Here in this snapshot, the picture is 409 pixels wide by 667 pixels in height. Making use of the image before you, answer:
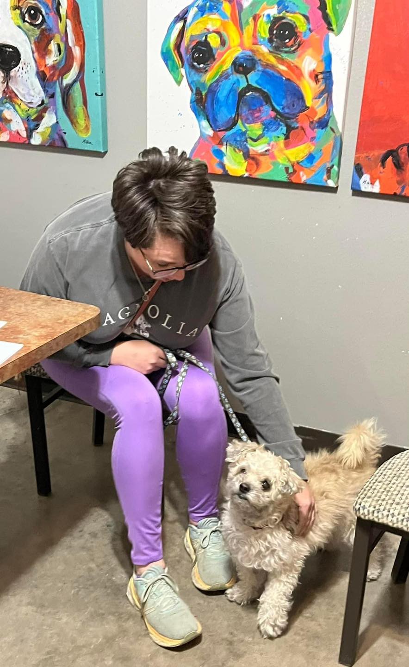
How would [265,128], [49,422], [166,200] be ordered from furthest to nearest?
[49,422]
[265,128]
[166,200]

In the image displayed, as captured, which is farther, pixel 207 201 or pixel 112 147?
pixel 112 147

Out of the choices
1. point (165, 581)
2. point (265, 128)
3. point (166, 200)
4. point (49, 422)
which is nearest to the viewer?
point (166, 200)

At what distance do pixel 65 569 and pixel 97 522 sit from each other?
19cm

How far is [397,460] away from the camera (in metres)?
1.25

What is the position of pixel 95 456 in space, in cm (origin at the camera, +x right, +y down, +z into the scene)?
(-34, 39, 196)

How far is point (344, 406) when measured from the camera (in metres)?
1.89

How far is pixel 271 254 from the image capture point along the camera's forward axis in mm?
1794

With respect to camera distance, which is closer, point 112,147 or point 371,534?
point 371,534

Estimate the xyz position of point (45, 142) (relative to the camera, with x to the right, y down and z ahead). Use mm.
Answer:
(-490, -585, 1904)

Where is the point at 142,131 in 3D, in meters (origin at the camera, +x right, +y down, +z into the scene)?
(-0.18, -0.58, 1.80)

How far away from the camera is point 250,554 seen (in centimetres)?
133

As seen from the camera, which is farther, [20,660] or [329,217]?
[329,217]

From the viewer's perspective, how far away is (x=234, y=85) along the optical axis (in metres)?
1.61

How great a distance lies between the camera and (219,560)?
4.82 feet

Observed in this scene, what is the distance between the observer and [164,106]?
1.71 metres

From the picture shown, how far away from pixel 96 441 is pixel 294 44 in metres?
1.29

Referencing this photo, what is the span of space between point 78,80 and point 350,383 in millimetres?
1184

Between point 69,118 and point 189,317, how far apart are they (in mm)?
815

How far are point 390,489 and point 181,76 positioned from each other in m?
1.17

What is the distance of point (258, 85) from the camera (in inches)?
62.6

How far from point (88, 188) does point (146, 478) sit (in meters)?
1.01

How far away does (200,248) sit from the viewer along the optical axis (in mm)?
1188
